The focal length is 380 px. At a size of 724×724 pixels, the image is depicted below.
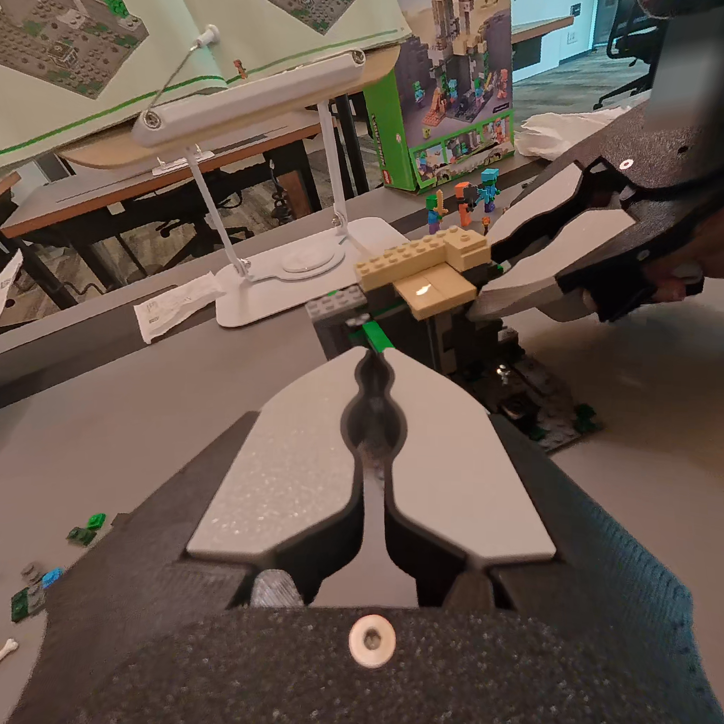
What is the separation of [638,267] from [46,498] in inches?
15.36

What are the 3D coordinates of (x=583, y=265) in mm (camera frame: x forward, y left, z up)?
(180, -108, 46)

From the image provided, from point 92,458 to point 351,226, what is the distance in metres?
0.383

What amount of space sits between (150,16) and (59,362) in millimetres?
325

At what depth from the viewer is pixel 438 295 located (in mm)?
188

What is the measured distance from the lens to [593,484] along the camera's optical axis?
7.19 inches

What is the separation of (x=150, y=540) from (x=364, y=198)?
61.2 cm

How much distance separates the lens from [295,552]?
0.063 meters

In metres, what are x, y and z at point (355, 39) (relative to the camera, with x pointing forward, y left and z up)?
(0.362, 0.003, 0.292)

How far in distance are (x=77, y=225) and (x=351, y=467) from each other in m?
1.787

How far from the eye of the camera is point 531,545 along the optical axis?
62mm

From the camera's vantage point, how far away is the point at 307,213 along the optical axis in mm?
2616

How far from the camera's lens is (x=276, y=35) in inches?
13.13

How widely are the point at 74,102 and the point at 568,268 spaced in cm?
34.5

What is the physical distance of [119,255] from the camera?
3044 millimetres

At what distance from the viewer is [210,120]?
32.0cm

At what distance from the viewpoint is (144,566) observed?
2.40 inches

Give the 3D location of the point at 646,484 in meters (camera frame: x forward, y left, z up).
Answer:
(0.176, -0.140, -0.061)
